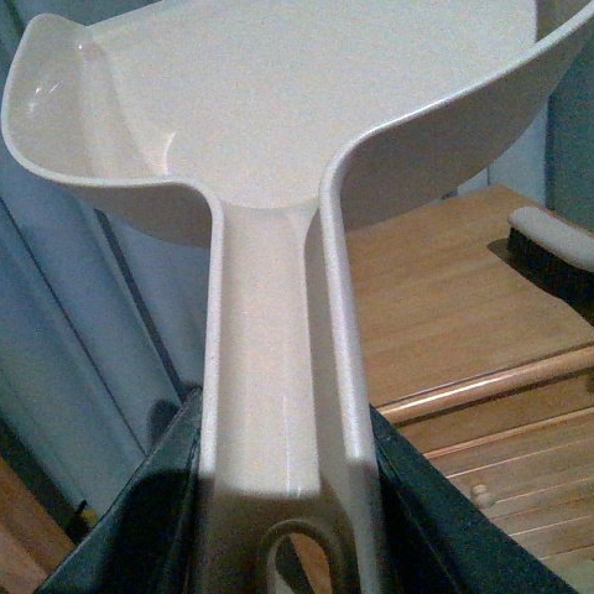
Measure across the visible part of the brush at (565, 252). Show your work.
Actual size: about 7.2 cm
Edges: (547, 287), (579, 227)
Size in pixels = sqrt((579 - 547)^2 + (287 - 227)^2) = 68 px
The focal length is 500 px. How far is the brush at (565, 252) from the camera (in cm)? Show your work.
Distance from the camera = focal length * actual size / size in pixels = 500 * 7.2 / 68 = 52.9 cm
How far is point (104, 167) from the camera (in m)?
0.225
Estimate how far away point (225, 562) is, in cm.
7.6
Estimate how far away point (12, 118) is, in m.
0.189
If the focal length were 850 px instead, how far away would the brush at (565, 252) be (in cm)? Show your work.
Distance from the camera = focal length * actual size / size in pixels = 850 * 7.2 / 68 = 90.0 cm
